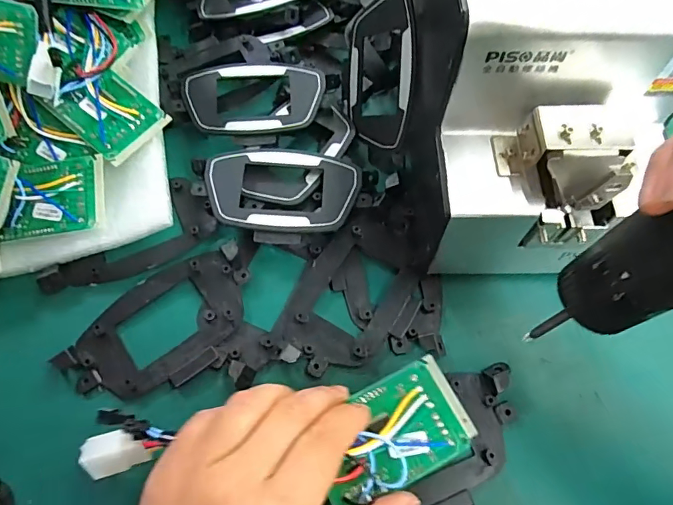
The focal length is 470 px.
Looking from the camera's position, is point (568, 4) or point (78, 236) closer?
point (568, 4)

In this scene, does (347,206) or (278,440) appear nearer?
(278,440)

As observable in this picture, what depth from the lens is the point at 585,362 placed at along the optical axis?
0.912 feet

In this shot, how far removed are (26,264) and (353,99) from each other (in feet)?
0.810

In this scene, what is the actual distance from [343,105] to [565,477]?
28.1cm

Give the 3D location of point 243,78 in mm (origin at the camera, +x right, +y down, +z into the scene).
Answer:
(-71, -133, 356)

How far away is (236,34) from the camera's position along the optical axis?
384 mm

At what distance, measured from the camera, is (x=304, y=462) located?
193 mm

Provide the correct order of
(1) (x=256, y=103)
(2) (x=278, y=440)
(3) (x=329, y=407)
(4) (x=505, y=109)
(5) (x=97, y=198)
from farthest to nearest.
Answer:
(1) (x=256, y=103) → (5) (x=97, y=198) → (4) (x=505, y=109) → (3) (x=329, y=407) → (2) (x=278, y=440)

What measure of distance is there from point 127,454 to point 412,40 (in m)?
0.289

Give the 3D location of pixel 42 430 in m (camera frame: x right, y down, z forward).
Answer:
(-0.166, 0.101, 0.264)

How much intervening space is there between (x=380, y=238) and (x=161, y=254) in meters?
0.146

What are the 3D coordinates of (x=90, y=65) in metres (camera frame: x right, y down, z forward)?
(-0.168, -0.128, 0.318)

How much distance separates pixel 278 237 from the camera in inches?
11.82

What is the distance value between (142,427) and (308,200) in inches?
6.66

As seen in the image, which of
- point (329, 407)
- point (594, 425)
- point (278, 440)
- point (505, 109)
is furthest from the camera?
point (594, 425)

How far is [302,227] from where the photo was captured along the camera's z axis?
302 mm

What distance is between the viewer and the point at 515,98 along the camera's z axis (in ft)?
0.780

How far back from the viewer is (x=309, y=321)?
28.6cm

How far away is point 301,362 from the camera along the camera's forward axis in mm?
277

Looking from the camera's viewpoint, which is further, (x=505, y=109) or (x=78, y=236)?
(x=78, y=236)

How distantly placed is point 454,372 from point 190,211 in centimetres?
20.4

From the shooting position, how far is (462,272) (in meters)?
0.300
